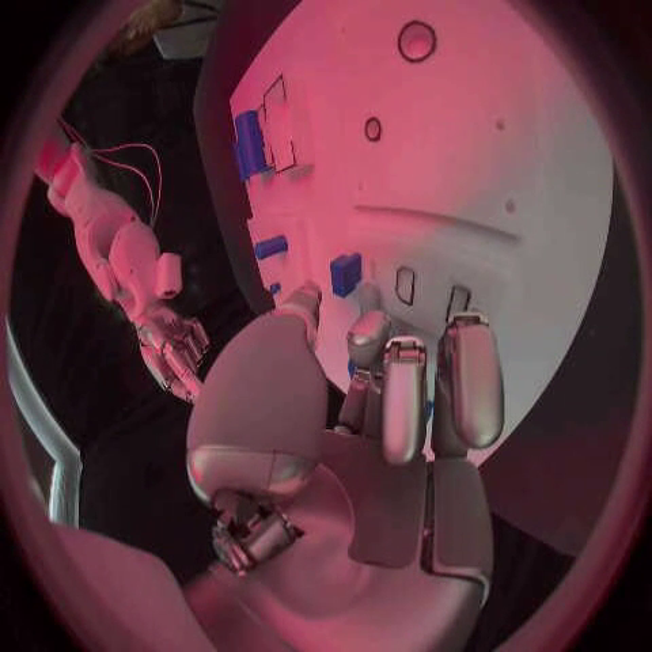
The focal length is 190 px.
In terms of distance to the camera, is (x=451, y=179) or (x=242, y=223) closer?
(x=451, y=179)

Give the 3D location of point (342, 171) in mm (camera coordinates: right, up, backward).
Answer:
(10, 93, -121)

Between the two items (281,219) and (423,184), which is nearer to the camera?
(423,184)

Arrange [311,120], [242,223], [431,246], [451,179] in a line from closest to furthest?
[451,179], [431,246], [311,120], [242,223]

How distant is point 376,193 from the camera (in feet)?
0.35

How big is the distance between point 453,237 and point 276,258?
215mm

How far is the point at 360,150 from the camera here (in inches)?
3.92

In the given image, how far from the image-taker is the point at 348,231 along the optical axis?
0.469 ft

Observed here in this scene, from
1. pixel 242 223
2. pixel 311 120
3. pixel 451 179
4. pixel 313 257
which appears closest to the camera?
pixel 451 179

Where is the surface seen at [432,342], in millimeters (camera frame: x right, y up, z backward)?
(74, -9, -121)

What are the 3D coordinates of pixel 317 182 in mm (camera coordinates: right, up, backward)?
(-10, 102, -145)

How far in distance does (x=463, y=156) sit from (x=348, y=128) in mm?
77

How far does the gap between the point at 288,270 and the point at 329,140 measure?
0.14 meters

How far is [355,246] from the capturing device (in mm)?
143

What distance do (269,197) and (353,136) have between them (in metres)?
0.15

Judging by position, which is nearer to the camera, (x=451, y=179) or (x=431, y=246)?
(x=451, y=179)

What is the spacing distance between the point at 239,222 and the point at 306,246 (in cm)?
24.2

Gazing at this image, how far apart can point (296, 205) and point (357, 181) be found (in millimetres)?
90

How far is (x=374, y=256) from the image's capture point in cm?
13.3

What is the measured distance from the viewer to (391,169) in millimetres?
91

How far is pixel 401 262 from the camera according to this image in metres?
0.12

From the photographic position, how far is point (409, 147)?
0.08 meters

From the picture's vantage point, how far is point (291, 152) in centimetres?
12.6
